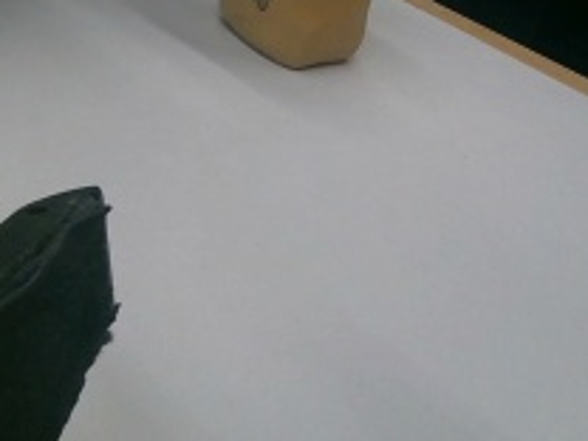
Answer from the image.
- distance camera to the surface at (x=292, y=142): 26.7 centimeters
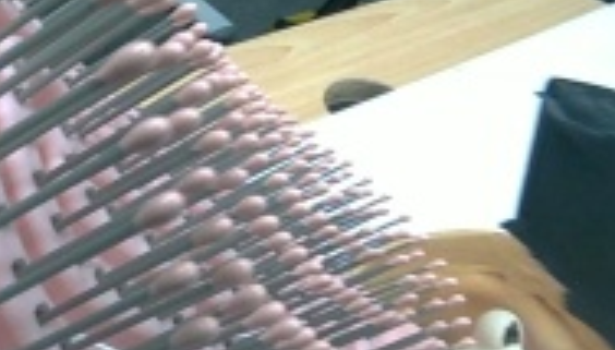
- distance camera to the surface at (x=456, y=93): 40.2 centimeters
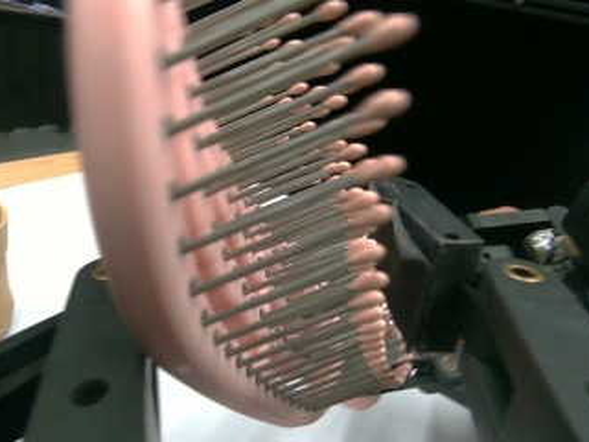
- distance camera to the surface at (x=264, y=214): 6.6 centimeters
